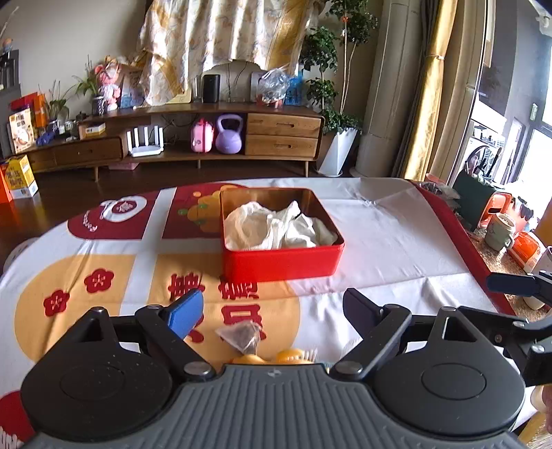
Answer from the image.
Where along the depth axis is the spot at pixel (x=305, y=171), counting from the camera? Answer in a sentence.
The camera is 1.809 metres from the spot at pixel (x=305, y=171).
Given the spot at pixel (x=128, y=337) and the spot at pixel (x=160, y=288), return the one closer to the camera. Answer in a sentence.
That's the spot at pixel (x=128, y=337).
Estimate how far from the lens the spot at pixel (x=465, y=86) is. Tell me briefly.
Roughly 1.172 metres from the viewpoint.
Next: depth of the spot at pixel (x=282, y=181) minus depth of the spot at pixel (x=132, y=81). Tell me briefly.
Just about -0.754 metres.
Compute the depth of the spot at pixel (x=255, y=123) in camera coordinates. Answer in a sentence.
The spot at pixel (x=255, y=123) sits about 1.521 metres away.
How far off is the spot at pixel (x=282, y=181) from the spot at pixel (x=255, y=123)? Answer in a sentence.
I'd say 1.033 metres.
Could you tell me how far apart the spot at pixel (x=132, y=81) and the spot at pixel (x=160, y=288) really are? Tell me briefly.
About 1.760 metres apart.
